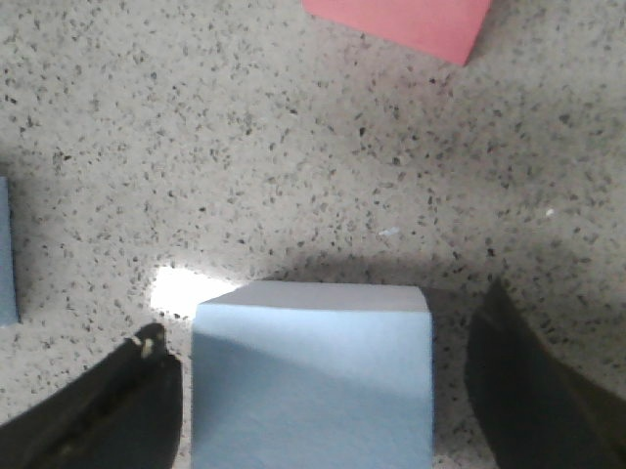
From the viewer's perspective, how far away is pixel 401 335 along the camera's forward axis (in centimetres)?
11.0

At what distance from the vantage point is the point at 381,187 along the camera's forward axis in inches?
6.74

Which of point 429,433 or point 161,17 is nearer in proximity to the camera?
point 429,433

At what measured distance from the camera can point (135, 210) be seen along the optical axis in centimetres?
18.5

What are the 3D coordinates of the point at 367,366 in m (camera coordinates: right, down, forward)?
(0.013, 0.033, 0.111)

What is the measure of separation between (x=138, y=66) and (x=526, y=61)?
14.2cm

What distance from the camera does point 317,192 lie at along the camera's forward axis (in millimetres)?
175

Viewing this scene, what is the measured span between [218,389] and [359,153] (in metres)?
0.095

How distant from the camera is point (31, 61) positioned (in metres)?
0.194

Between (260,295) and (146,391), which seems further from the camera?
(260,295)

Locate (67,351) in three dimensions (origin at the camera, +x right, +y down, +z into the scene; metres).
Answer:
(-0.093, 0.050, 0.188)

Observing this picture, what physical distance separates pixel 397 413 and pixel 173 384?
0.052 meters

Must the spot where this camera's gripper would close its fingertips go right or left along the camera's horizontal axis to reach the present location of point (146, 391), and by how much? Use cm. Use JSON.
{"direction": "left", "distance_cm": 3.6}

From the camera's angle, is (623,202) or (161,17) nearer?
(623,202)

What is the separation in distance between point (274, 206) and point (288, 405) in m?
0.081

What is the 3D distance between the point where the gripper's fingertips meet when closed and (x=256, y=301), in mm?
21

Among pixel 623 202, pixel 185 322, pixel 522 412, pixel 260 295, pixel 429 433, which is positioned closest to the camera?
pixel 522 412

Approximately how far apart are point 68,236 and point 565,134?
0.606ft

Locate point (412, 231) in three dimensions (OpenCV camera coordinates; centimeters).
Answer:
(3.6, 0.3, 16.9)

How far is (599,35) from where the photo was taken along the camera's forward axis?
6.36 inches

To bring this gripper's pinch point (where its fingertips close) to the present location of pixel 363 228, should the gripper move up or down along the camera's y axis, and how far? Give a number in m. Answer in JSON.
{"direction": "up", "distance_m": 0.030}

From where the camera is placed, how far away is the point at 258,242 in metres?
0.177

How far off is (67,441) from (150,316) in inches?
4.53

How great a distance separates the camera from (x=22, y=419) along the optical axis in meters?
0.076

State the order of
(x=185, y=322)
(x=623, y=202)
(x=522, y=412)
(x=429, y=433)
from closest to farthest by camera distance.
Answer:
(x=522, y=412)
(x=429, y=433)
(x=623, y=202)
(x=185, y=322)

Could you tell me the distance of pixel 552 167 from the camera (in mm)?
163

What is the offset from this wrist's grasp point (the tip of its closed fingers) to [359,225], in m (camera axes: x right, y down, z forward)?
(0.015, -0.031, 0.055)
